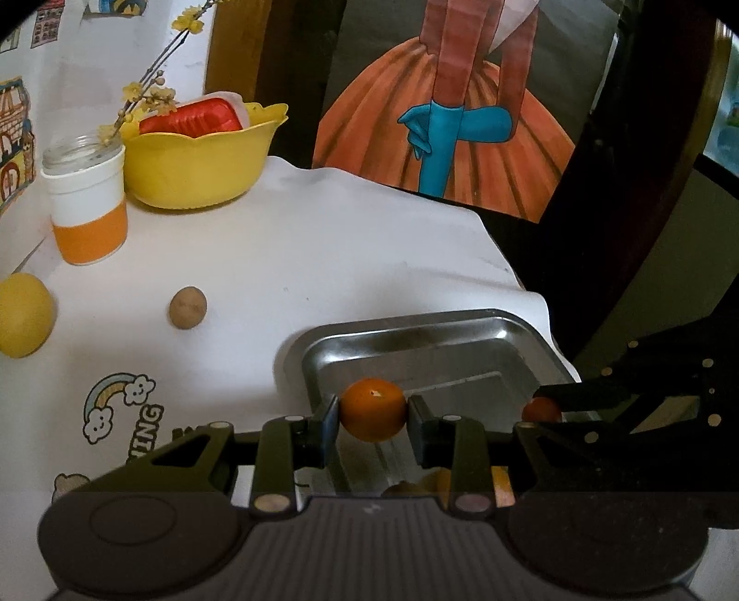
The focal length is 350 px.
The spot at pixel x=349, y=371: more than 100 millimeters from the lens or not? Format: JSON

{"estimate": true}

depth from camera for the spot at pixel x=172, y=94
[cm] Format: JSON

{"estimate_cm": 24.0}

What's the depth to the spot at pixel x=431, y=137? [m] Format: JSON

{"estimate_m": 0.663}

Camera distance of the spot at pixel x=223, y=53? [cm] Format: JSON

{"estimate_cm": 33.9}

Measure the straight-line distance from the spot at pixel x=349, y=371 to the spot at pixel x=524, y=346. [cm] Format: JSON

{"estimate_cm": 14.9}

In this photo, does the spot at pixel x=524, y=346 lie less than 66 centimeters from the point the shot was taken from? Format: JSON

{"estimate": true}

